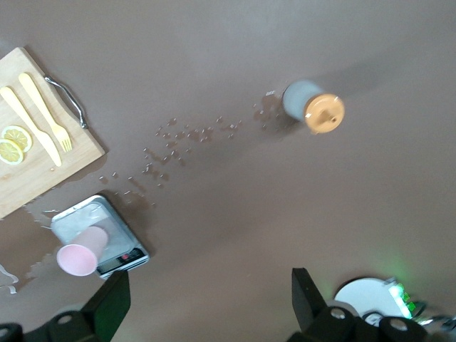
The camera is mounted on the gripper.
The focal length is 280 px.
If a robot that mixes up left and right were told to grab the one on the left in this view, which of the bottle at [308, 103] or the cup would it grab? the bottle
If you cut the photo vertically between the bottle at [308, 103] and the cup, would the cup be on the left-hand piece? yes
